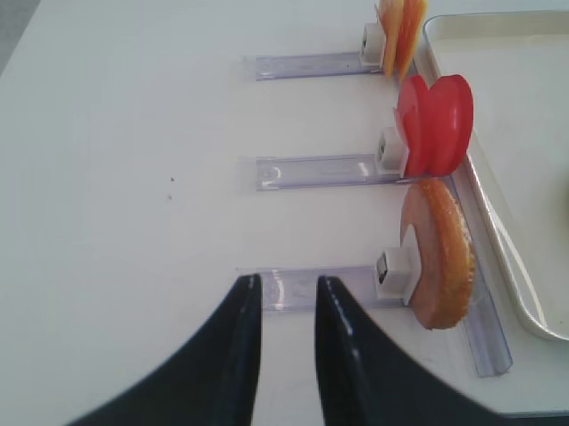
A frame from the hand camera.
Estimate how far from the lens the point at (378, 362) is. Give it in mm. 78 mm
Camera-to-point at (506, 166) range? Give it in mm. 390 mm
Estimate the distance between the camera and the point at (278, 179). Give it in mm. 395 mm
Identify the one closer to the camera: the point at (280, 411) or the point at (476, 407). the point at (476, 407)
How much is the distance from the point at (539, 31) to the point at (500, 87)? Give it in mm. 104 mm
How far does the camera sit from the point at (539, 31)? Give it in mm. 480 mm
